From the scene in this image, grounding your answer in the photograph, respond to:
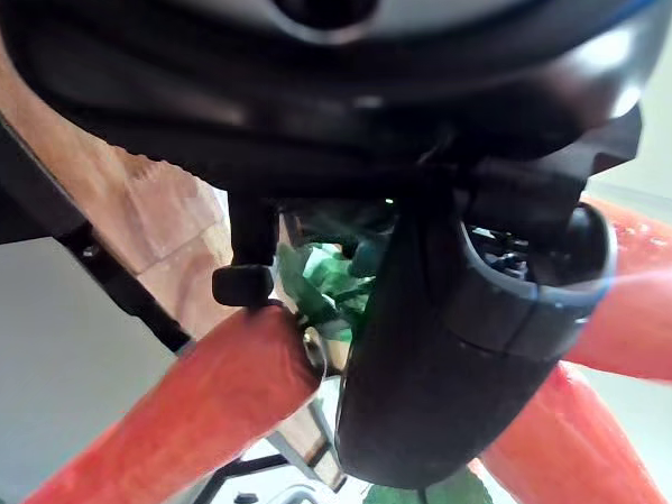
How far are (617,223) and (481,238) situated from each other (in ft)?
0.254

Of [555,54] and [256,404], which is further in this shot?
[256,404]

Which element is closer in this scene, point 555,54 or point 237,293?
point 555,54

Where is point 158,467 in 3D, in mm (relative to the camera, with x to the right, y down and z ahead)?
(-68, 83, 129)

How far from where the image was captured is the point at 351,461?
8.8 centimetres

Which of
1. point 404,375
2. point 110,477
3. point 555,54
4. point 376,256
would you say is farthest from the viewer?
point 110,477

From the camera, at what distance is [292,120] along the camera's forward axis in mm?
51

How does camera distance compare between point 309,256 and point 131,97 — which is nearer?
point 131,97

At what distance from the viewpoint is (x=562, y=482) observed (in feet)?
0.366

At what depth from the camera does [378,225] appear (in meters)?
0.088

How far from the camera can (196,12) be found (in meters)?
0.042

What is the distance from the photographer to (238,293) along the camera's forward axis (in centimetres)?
12.5

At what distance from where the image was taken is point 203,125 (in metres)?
0.053

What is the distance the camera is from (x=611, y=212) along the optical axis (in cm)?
11.6

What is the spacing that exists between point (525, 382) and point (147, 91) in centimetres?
7.8

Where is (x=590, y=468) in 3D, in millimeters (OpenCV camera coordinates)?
(89, 76, 109)

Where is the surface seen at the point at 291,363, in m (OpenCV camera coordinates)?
(-0.016, 0.040, 0.120)

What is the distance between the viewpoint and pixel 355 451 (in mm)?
85

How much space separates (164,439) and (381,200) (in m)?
0.121

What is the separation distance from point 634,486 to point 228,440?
5.88 inches

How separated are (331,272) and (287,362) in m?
0.036

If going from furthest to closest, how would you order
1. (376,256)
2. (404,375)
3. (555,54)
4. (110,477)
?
(110,477)
(376,256)
(404,375)
(555,54)

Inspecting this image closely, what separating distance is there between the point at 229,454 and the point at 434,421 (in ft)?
0.314
